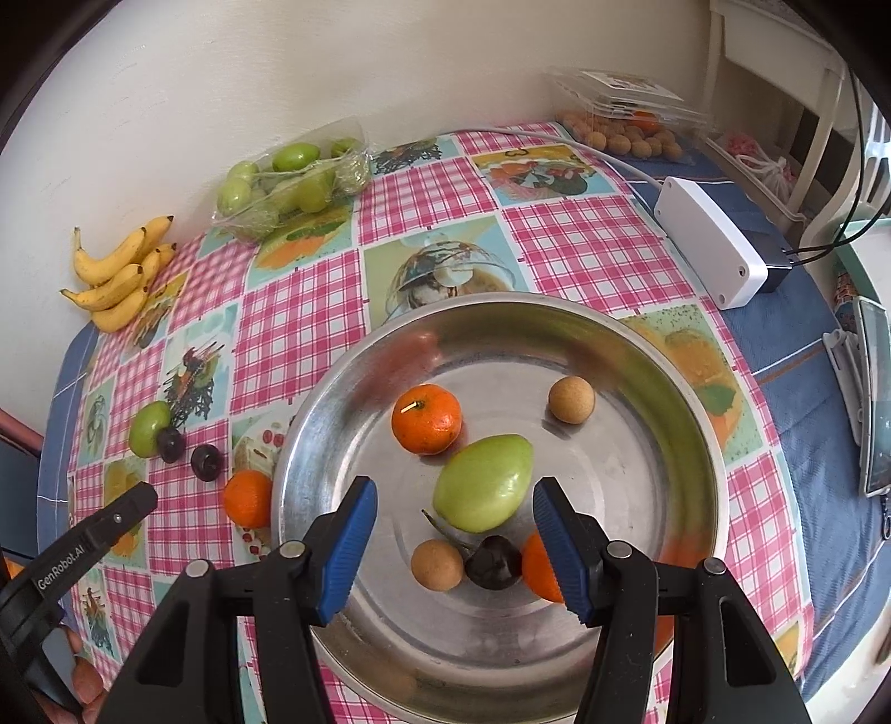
How long is the green fruit at (484, 483) physically (inches)? Number only.
=> 2.1
At what distance from the camera does the green fruit at (484, 483) appear (inches)? Number only.
=> 5.9
Let's figure out how wide the green fruit at (484, 483) is. Measure in inches. Number only.
=> 1.5
Is the orange at (425, 421) small enough across to fit a 2.8 in opening? True or false?
=> True.
Along the viewing direction, how far away is the metal bowl at (468, 654) (inches)? Number only.
=> 5.6
